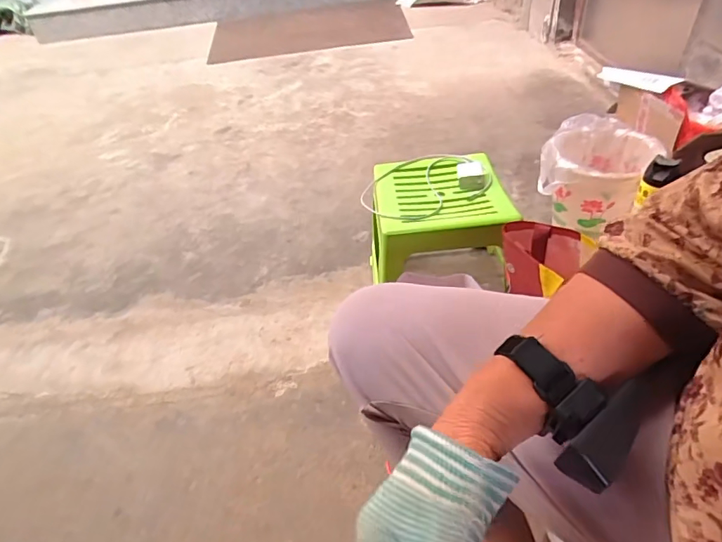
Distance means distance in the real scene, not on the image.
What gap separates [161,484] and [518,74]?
5.610 ft

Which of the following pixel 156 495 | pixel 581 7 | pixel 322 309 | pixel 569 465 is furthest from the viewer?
pixel 581 7

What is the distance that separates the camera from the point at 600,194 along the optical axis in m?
1.001

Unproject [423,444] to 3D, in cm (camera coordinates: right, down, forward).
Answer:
(3.8, 10.8, 29.2)

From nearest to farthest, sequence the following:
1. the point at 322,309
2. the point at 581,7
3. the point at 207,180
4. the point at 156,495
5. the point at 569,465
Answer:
the point at 569,465 < the point at 156,495 < the point at 322,309 < the point at 207,180 < the point at 581,7

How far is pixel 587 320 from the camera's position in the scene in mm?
326

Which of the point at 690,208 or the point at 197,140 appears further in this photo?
the point at 197,140

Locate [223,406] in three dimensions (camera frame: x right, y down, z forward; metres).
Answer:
(-0.265, 0.261, 0.910)

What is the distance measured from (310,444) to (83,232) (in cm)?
100.2

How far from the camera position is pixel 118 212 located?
57.36 inches

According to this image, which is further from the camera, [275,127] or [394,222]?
[275,127]

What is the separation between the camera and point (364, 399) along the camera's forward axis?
469mm

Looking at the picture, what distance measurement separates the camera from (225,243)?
130.8 cm

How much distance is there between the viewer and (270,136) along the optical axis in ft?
5.561

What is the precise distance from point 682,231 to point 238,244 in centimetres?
112.6

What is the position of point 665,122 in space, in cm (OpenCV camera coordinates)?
(68.5, -33.4, 106.0)

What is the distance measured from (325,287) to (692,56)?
3.661ft

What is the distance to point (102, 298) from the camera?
3.933ft

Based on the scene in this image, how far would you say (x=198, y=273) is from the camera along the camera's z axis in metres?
1.229

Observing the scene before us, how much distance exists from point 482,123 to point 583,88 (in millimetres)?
420

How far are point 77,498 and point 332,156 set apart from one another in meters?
1.134

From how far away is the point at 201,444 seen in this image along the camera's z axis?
85.9 cm

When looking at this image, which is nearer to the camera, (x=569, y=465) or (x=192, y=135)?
(x=569, y=465)
